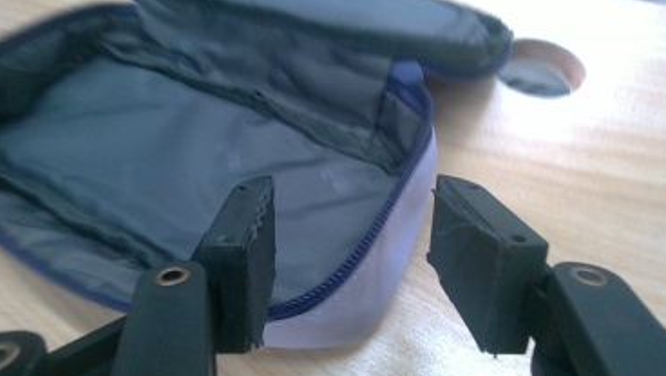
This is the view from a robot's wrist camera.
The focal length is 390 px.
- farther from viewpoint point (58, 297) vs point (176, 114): Point (176, 114)
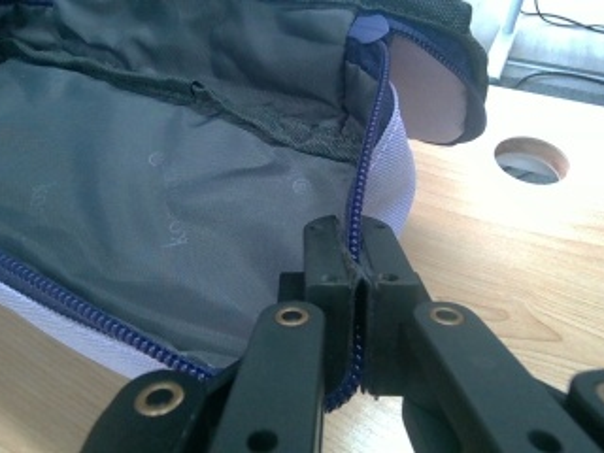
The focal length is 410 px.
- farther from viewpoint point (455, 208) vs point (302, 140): Point (455, 208)
